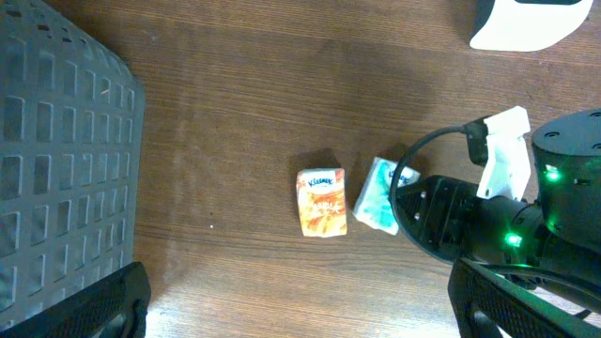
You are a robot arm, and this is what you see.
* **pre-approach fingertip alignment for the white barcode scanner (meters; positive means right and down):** 0.221, -0.070
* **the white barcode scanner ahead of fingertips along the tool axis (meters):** 0.266
